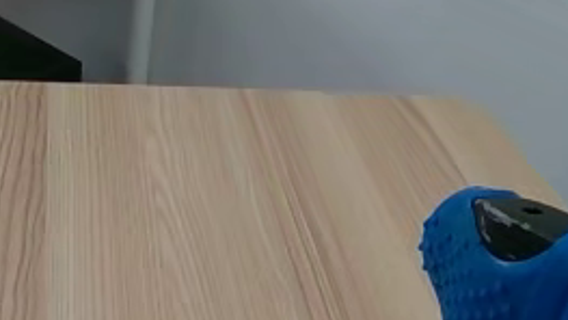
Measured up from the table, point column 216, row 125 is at 0 mm.
